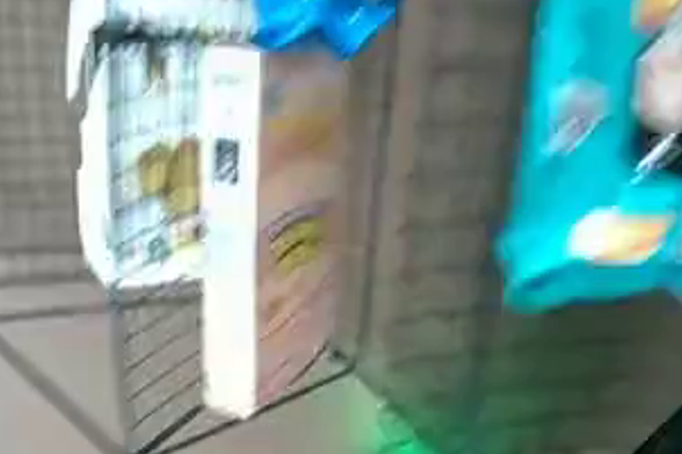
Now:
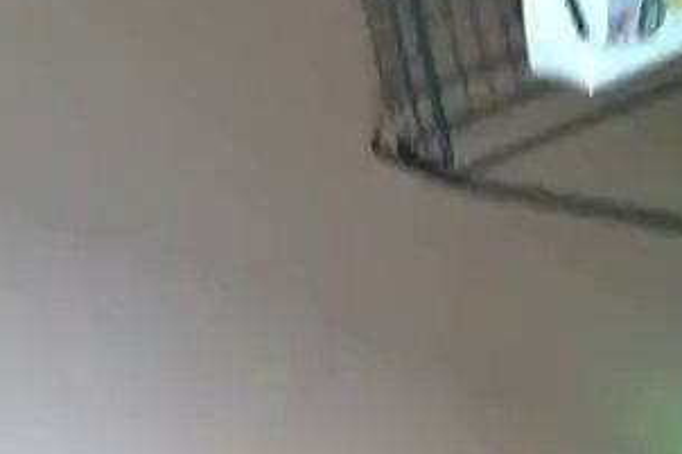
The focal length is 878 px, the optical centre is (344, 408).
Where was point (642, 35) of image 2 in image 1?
[149, 266]
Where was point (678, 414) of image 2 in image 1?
out of view
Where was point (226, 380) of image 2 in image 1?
out of view
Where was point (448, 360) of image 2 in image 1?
[4, 449]
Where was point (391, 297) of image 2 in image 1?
out of view
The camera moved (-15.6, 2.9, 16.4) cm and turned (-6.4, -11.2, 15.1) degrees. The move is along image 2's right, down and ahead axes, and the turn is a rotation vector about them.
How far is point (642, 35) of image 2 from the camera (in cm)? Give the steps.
In image 1: (149, 266)
Lens distortion: small
Corrected for the turn = (149, 266) rotated by (6.4, 11.2, -15.1) degrees = (277, 203)
Shift in x = 277 - 642 = -365 px
Pixels from centre = 277 - 344 = -67 px
Depth = (focal length · move right - pixels from centre · move ahead) / shift = (878 · (-15.6) - (-67) · 16.4) / (-365) = (-13696.8 - (-1098.8)) / (-365) = -12598 / (-365) = 34.5 cm
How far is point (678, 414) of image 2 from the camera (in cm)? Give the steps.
In image 1: out of view, so can't triangulate
Depth ≈ 53.7 cm
